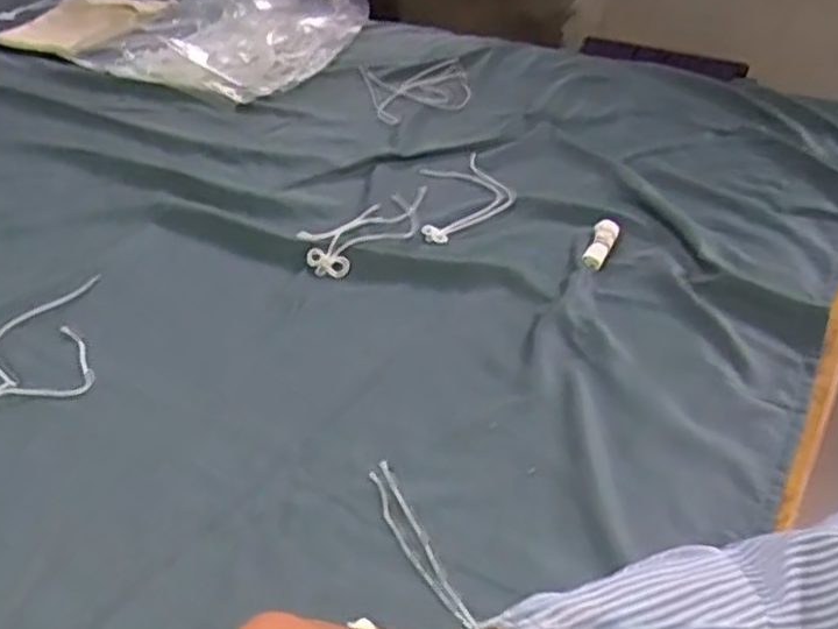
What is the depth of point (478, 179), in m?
0.750
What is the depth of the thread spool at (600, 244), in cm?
66.9
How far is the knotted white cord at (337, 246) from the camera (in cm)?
70.2
